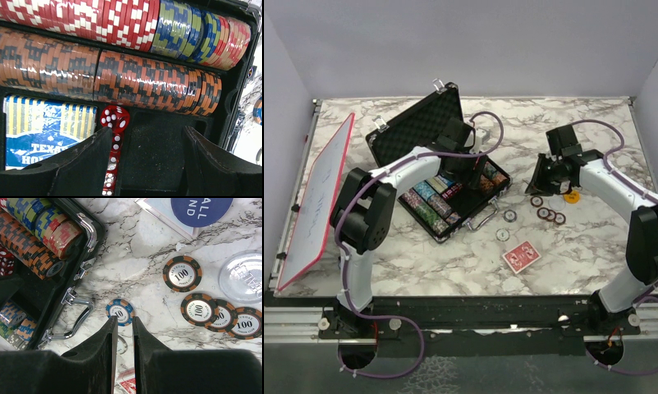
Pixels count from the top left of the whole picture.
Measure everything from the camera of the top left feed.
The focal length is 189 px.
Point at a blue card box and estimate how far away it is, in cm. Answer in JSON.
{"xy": [44, 130], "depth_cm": 14.8}
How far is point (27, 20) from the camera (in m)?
0.118
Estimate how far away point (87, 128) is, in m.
0.154
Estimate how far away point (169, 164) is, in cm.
20.4
